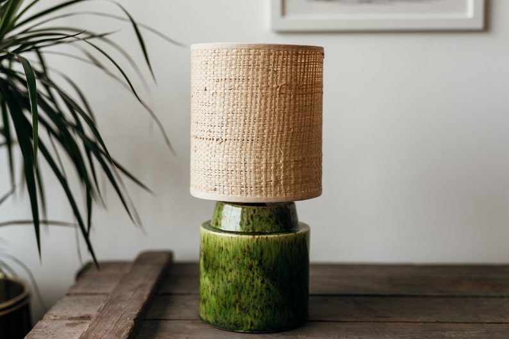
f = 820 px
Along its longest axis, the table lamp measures 14 inches.
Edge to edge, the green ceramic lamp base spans 5 inches.
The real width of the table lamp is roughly 6 inches.
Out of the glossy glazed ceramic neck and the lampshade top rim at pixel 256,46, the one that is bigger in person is the lampshade top rim.
